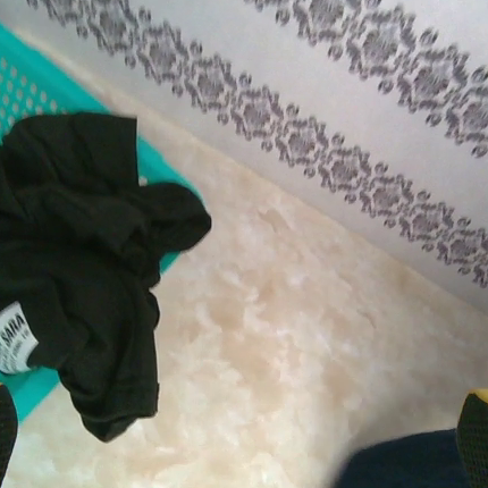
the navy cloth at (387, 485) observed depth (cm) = 37.4
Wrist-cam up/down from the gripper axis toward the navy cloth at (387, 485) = down
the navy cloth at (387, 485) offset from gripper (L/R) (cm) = 12.9 right
